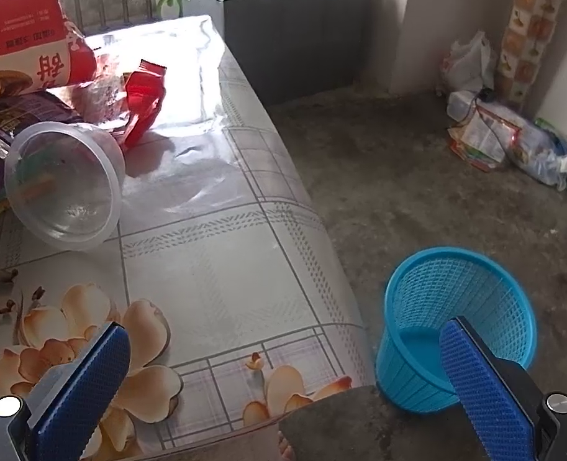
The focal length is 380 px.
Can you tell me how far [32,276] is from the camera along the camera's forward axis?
209 mm

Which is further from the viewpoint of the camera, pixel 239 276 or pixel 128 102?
pixel 128 102

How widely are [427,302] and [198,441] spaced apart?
1.877 feet

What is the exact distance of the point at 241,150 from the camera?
0.308 m

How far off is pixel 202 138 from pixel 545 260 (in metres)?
0.952

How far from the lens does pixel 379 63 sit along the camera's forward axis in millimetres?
1347

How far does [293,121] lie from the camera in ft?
3.963

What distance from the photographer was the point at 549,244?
888mm

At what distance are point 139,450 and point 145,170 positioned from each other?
20.5 centimetres

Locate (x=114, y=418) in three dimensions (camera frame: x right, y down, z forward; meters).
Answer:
(-0.082, 0.092, 0.157)

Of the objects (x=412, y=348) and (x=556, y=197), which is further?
(x=556, y=197)

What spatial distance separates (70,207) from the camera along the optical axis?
0.776 ft

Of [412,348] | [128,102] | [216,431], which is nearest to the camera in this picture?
[216,431]

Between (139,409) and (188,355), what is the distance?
39 millimetres

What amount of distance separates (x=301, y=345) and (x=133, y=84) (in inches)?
10.57

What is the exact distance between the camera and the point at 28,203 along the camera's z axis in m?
0.215

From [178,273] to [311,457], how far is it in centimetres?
49.7

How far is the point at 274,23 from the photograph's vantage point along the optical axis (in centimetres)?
104.7

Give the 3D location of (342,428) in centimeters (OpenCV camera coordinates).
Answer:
(10.0, 34.0, 59.0)

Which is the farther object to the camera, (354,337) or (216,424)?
(354,337)

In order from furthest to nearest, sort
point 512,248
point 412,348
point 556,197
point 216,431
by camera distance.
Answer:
point 556,197 → point 512,248 → point 412,348 → point 216,431

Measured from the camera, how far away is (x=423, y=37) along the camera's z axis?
4.035ft

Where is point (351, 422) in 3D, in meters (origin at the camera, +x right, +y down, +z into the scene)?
(0.116, 0.332, 0.598)
